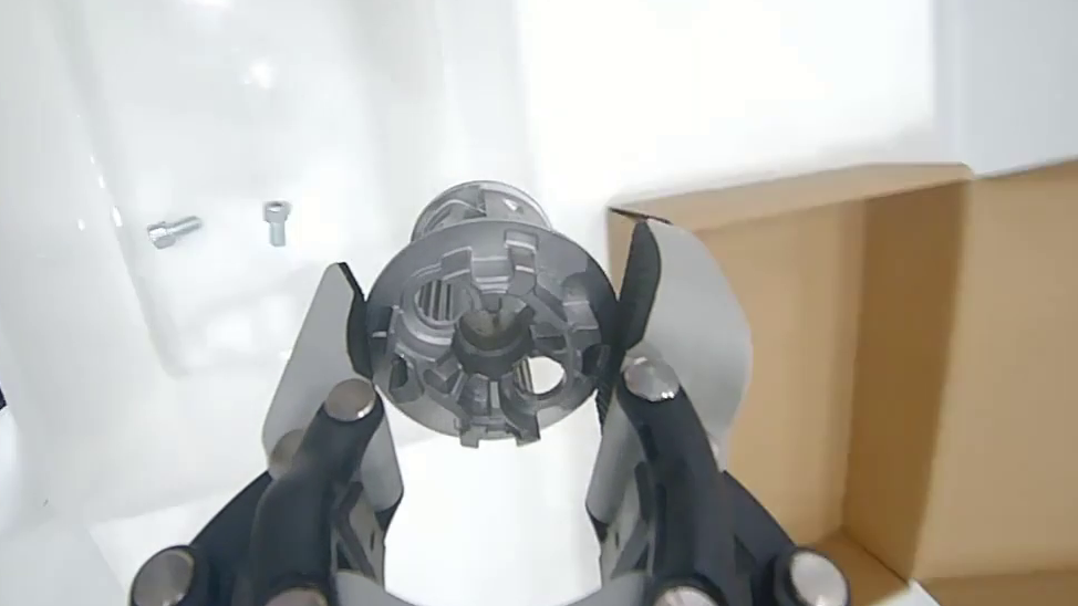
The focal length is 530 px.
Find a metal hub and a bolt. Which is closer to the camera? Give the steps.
Metal hub: pixel (490, 315), depth ≈ 10.7 cm
Bolt: pixel (165, 234), depth ≈ 25.6 cm
Comparison: 10.7 < 25.6
Closer to the camera: metal hub
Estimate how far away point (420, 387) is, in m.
0.11
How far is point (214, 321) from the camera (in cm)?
27.2
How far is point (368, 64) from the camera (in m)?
0.27
